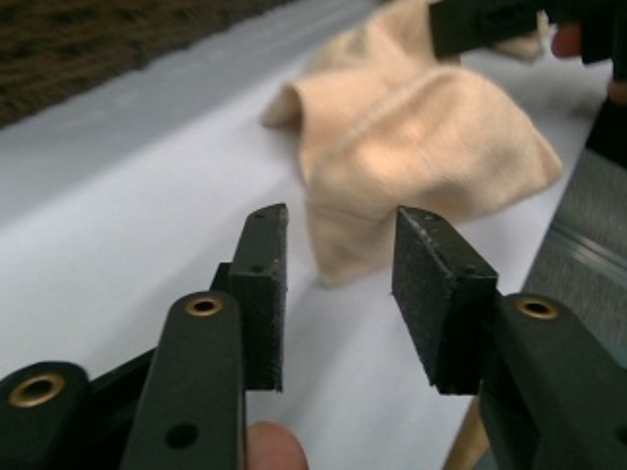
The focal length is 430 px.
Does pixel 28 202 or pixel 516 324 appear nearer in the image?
pixel 516 324

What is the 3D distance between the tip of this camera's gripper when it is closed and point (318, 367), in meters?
0.034

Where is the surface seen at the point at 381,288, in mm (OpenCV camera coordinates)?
(19, 15, 122)

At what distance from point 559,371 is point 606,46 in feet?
0.627

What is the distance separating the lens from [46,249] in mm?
120

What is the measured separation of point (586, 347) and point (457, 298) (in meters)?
0.020

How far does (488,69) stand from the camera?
244 mm

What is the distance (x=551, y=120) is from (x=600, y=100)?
0.161 feet

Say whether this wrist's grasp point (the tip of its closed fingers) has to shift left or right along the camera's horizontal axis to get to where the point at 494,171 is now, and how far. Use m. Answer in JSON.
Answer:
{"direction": "right", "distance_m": 0.044}

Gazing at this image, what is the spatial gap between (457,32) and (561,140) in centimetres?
8.0

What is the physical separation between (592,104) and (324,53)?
0.522 feet

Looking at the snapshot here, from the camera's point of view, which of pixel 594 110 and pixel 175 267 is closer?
pixel 175 267

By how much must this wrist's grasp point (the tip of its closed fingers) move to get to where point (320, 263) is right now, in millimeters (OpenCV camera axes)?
(-4, 6, 7)

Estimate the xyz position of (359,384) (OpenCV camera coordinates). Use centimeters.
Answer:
(1.2, 4.0, 11.3)

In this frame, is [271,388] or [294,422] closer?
[271,388]

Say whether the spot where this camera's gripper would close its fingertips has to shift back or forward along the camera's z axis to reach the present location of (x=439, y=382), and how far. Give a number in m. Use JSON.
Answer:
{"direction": "back", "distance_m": 0.032}

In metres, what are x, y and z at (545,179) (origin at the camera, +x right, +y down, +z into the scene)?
(0.070, -0.017, 0.130)

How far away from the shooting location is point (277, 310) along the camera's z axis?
76 millimetres

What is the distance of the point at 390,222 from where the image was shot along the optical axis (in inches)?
4.41

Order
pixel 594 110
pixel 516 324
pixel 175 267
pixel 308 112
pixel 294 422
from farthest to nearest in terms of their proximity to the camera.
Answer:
pixel 594 110 > pixel 308 112 > pixel 175 267 > pixel 294 422 > pixel 516 324

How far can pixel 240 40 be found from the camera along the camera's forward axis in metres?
0.215

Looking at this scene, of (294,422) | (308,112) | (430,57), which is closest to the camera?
(294,422)

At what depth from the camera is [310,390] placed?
0.109 meters

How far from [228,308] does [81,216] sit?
8.4 centimetres

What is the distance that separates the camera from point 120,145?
0.152m

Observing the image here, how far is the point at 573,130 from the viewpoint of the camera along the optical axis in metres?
0.218

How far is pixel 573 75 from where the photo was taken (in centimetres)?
26.0
